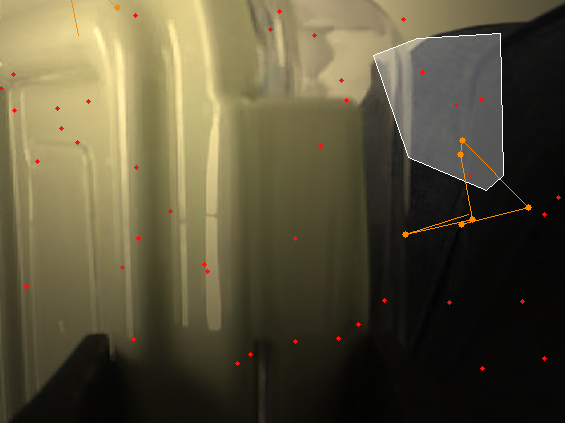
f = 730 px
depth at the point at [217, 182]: 8.8 centimeters
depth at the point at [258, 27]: 9.1 centimeters
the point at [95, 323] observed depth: 11.3 centimeters
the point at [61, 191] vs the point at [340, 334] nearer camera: The point at [340, 334]
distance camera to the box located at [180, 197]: 9.3 centimeters
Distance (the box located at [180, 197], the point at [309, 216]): 1.7 centimeters
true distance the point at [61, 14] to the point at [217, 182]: 4.3 centimeters
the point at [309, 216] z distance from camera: 9.1 centimeters
